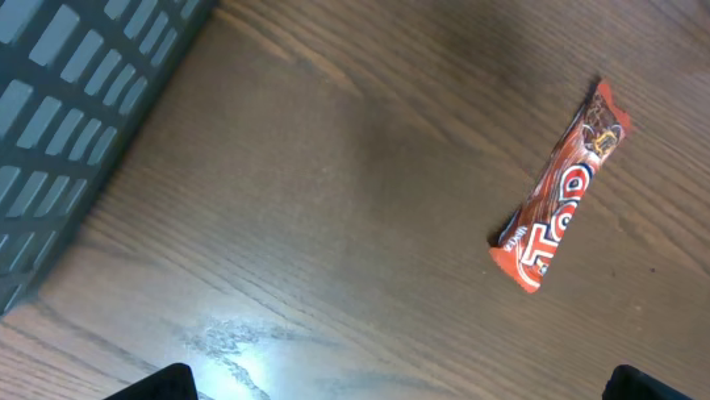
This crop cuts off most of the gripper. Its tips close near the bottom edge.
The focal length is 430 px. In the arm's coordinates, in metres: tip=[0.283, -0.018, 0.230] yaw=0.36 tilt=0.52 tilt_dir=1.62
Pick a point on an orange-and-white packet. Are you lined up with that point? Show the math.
Orange-and-white packet: at (522, 254)
Where the gripper would land: (342, 291)
Error right in the picture ≈ 0.137 m
Error up in the picture ≈ 0.031 m
Picture right, in the arm's axes = (cos(yaw), sin(yaw)) = (cos(0.36), sin(0.36)) = (0.936, 0.352)
Picture up, in the arm's axes = (-sin(yaw), cos(yaw)) = (-0.352, 0.936)
Move = error right × picture right + error up × picture up = 0.137 × (0.936, 0.352) + 0.031 × (-0.352, 0.936) = (0.117, 0.077) m
New position = tip + move = (0.283, -0.018) + (0.117, 0.077) = (0.400, 0.059) m
Length of the move = √(0.117² + 0.077²) = 0.140 m
Lined up (within 0.02 m)? 0.140 ≥ 0.02, so no
